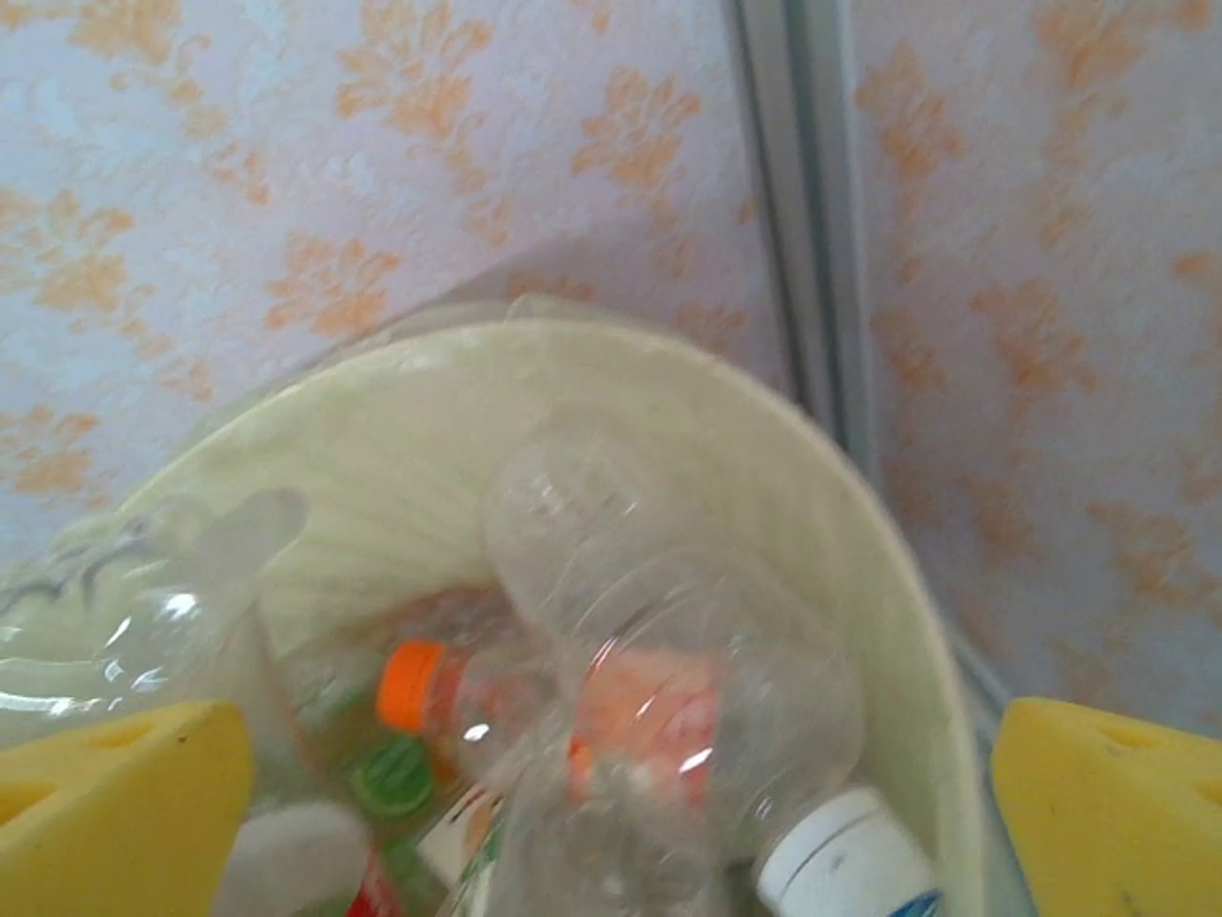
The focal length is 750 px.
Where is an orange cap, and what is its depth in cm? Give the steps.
Position in the image: (405, 686)
Edge pixels: (395, 729), (419, 640)
Apparent size = √((419 - 395)² + (729 - 640)²) = 92 px
Actual size ≈ 3.0 cm
Distance from the camera = focal length × actual size / apparent size = 750 × 3.0 / 92 = 24.5 cm
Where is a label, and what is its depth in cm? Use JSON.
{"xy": [646, 707], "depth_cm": 18.9}
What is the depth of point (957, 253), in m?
0.286
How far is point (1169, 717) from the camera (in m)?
0.308
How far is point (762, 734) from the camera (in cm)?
17.7
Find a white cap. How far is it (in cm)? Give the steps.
Position in the image: (846, 860)
Edge pixels: (770, 852), (923, 852)
Apparent size = 923 - 770 = 153 px
Actual size ≈ 3.0 cm
Distance from the camera = focal length × actual size / apparent size = 750 × 3.0 / 153 = 14.7 cm
